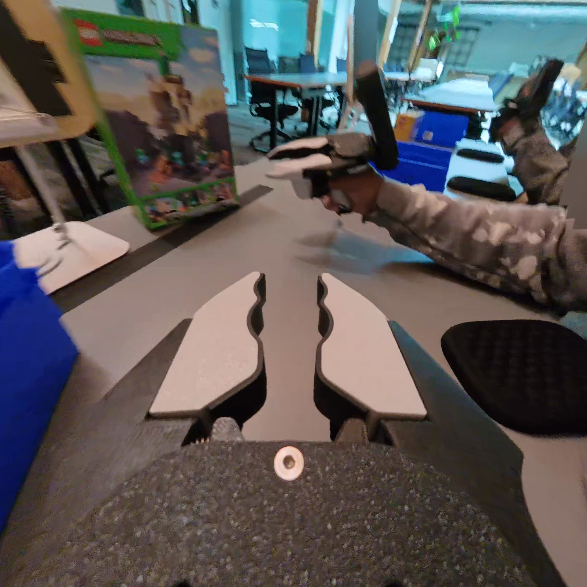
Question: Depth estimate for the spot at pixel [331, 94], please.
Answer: Maybe 13.8 feet.

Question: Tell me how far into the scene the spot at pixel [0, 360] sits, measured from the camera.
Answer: The spot at pixel [0, 360] sits about 0.5 feet away.

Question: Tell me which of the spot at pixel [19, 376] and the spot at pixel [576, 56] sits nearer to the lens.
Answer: the spot at pixel [19, 376]

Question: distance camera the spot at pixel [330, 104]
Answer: That's 13.3 feet.

